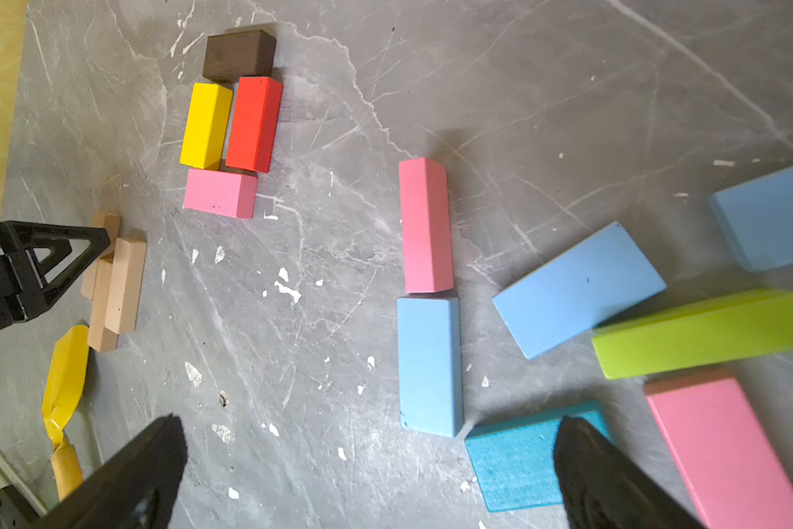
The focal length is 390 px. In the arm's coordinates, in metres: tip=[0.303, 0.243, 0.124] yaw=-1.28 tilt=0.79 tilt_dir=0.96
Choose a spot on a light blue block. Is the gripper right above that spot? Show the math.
Light blue block: pixel (603, 276)
Going straight down, the gripper lands at: (487, 353)
Gap right in the image ~ 0.050 m
Gap up in the image ~ 0.036 m
Image right, in the arm's axes = (cos(yaw), sin(yaw)) = (cos(-1.28), sin(-1.28)) = (0.287, -0.958)
Image up, in the arm's axes = (-sin(yaw), cos(yaw)) = (0.958, 0.287)
Move = gap right * image right + gap up * image up = 0.050 * (0.287, -0.958) + 0.036 * (0.958, 0.287) = (0.049, -0.038) m
Goal = tip + move = (0.303, 0.243) + (0.049, -0.038) = (0.352, 0.205) m
Distance to move = sqrt(0.049**2 + (-0.038)**2) = 0.062 m
Lined up (within 0.02 m)? 0.062 >= 0.02, so no
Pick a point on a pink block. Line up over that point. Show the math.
Pink block: pixel (747, 505)
Going straight down, the gripper lands at: (487, 353)
Gap right in the image ~ 0.088 m
Gap up in the image ~ -0.036 m
Image right, in the arm's axes = (cos(yaw), sin(yaw)) = (cos(-1.28), sin(-1.28)) = (0.287, -0.958)
Image up, in the arm's axes = (-sin(yaw), cos(yaw)) = (0.958, 0.287)
Move = gap right * image right + gap up * image up = 0.088 * (0.287, -0.958) + (-0.036) * (0.958, 0.287) = (-0.009, -0.095) m
Goal = tip + move = (0.303, 0.243) + (-0.009, -0.095) = (0.294, 0.148) m
Distance to move = sqrt((-0.009)**2 + (-0.095)**2) = 0.095 m
Lined up before moving (within 0.02 m)? 0.095 >= 0.02, so no
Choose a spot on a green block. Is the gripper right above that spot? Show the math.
Green block: pixel (759, 322)
Going straight down, the gripper lands at: (487, 353)
Gap right in the image ~ 0.092 m
Gap up in the image ~ 0.022 m
Image right, in the arm's axes = (cos(yaw), sin(yaw)) = (cos(-1.28), sin(-1.28)) = (0.287, -0.958)
Image up, in the arm's axes = (-sin(yaw), cos(yaw)) = (0.958, 0.287)
Move = gap right * image right + gap up * image up = 0.092 * (0.287, -0.958) + 0.022 * (0.958, 0.287) = (0.047, -0.082) m
Goal = tip + move = (0.303, 0.243) + (0.047, -0.082) = (0.350, 0.161) m
Distance to move = sqrt(0.047**2 + (-0.082)**2) = 0.095 m
Lined up (within 0.02 m)? 0.095 >= 0.02, so no
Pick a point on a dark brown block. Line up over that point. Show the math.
Dark brown block: pixel (238, 52)
Going straight down, the gripper lands at: (487, 353)
Gap right in the image ~ -0.165 m
Gap up in the image ~ 0.180 m
Image right, in the arm's axes = (cos(yaw), sin(yaw)) = (cos(-1.28), sin(-1.28)) = (0.287, -0.958)
Image up, in the arm's axes = (-sin(yaw), cos(yaw)) = (0.958, 0.287)
Move = gap right * image right + gap up * image up = -0.165 * (0.287, -0.958) + 0.180 * (0.958, 0.287) = (0.125, 0.210) m
Goal = tip + move = (0.303, 0.243) + (0.125, 0.210) = (0.428, 0.453) m
Distance to move = sqrt(0.125**2 + 0.210**2) = 0.244 m
Lined up before moving (within 0.02 m)? 0.244 >= 0.02, so no
